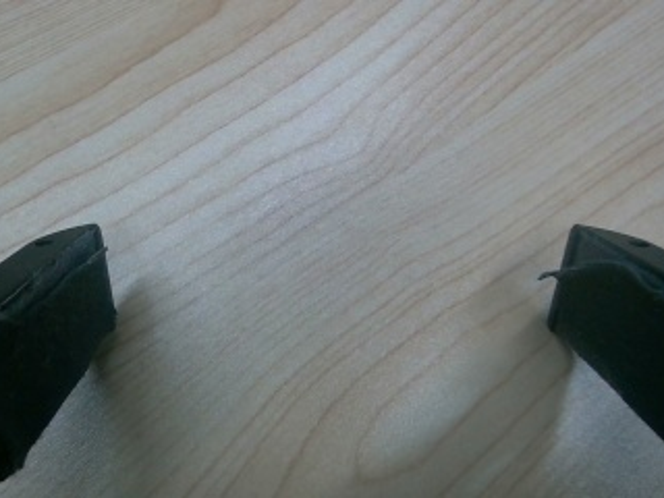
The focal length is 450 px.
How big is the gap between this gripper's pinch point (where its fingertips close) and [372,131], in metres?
0.033

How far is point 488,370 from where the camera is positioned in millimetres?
94

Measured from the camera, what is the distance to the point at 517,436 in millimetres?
89

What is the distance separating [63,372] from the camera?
0.218 ft

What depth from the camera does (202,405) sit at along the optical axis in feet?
0.286

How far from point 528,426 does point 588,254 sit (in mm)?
35

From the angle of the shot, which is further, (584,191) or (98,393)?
(584,191)

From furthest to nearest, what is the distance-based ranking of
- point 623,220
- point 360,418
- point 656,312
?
point 623,220, point 360,418, point 656,312

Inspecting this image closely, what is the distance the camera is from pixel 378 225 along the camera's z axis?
0.346ft

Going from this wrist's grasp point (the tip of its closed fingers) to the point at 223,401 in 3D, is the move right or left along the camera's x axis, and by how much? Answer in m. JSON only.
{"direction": "left", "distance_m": 0.023}

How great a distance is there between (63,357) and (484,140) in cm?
10.4

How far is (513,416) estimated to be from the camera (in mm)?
91

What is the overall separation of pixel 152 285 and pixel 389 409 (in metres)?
0.056

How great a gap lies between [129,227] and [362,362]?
0.199 feet

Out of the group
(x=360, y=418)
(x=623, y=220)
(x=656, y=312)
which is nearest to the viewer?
(x=656, y=312)

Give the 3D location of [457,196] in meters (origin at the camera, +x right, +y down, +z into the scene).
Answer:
(0.029, -0.013, 0.110)

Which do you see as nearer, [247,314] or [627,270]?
[627,270]

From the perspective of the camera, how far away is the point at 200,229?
10.2 cm

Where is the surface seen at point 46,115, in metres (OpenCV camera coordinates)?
(-0.075, -0.035, 0.112)

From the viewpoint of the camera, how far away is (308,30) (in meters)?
0.129

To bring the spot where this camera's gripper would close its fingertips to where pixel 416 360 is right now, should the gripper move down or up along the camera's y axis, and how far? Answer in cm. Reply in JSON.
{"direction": "down", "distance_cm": 2.1}

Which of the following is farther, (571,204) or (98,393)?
(571,204)

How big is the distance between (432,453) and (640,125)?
0.099 meters

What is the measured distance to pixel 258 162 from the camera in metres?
0.110

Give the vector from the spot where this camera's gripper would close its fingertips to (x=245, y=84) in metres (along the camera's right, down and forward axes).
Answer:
(-0.024, -0.046, 0.008)

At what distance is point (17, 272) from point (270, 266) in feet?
0.161

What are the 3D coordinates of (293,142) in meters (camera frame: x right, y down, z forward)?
(-0.010, -0.027, 0.113)
